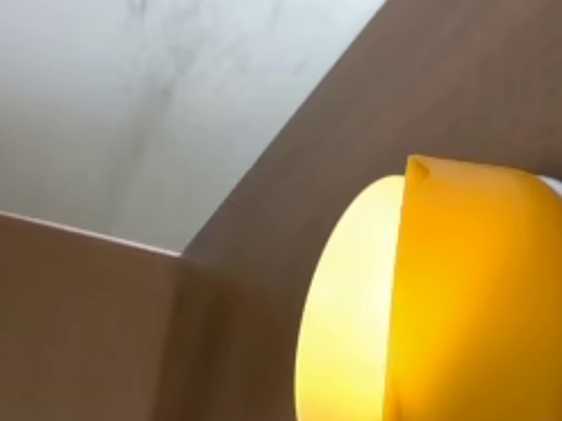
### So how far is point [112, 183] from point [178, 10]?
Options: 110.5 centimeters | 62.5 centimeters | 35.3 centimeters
35.3 centimeters

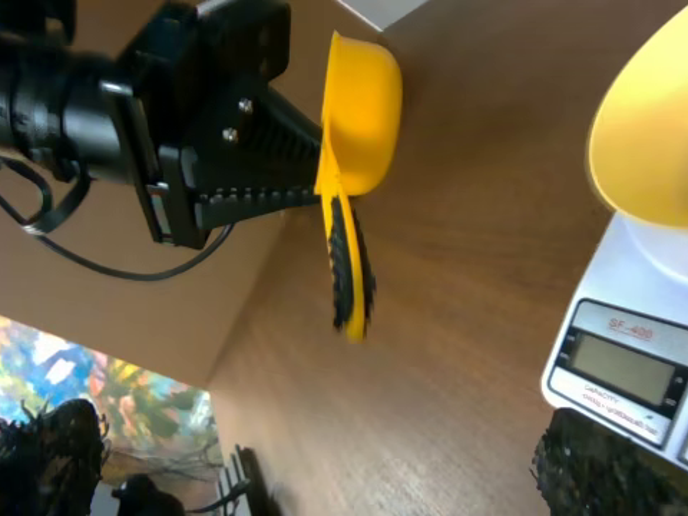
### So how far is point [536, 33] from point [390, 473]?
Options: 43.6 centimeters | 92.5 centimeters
43.6 centimeters

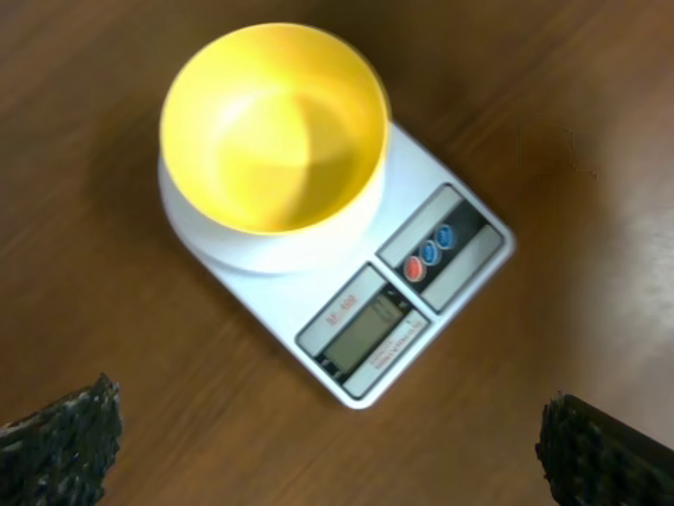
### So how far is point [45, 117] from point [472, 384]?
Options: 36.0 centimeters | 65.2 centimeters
36.0 centimeters

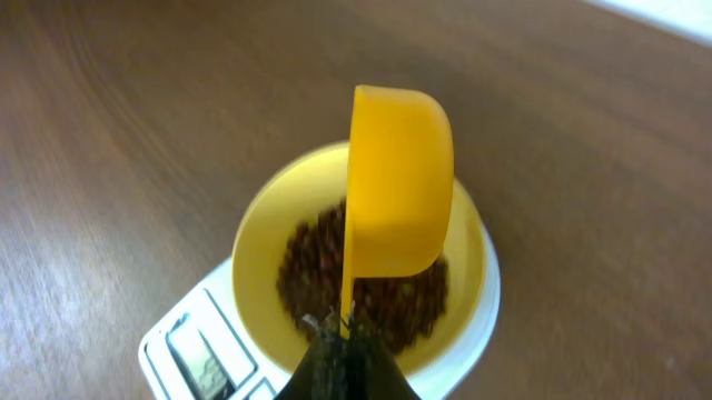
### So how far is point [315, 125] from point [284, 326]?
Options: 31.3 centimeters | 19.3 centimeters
19.3 centimeters

